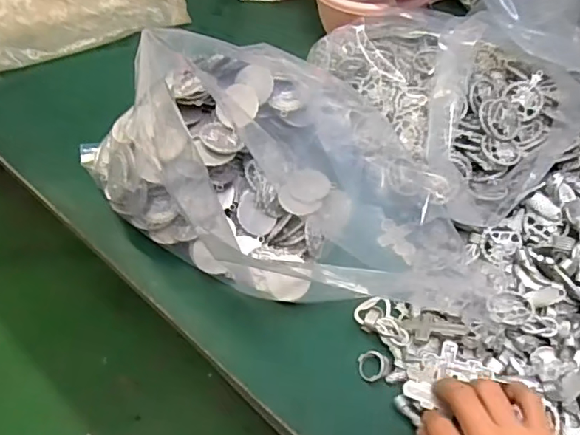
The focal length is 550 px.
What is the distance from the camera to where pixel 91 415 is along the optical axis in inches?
45.31

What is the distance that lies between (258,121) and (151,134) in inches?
3.58

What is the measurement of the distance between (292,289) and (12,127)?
376 mm

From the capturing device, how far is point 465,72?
47.4cm

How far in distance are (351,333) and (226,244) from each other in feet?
0.421

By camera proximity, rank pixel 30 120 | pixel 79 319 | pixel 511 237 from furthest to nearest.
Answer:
1. pixel 79 319
2. pixel 30 120
3. pixel 511 237

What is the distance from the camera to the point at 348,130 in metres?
0.479

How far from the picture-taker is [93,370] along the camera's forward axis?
1.152 meters

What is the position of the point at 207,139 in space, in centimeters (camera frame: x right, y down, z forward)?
(-6.8, -6.4, 45.6)

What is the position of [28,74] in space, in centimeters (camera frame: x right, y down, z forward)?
(-29.7, -16.2, 62.9)

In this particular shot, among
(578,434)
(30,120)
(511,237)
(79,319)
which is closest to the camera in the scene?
(578,434)

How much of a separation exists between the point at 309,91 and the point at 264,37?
0.231m

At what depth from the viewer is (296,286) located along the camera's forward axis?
0.454 m

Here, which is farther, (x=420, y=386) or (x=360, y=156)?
(x=360, y=156)

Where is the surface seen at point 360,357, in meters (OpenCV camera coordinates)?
(0.054, 0.108, 0.420)

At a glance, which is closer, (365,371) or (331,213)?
(365,371)

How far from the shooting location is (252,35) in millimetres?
674

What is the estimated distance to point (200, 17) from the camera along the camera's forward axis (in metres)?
0.681

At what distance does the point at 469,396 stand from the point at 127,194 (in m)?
0.312

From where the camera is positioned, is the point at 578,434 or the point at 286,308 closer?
the point at 578,434

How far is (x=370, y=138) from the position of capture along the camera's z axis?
0.482 metres

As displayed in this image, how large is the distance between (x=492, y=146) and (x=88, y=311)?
37.15 inches

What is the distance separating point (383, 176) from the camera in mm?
464
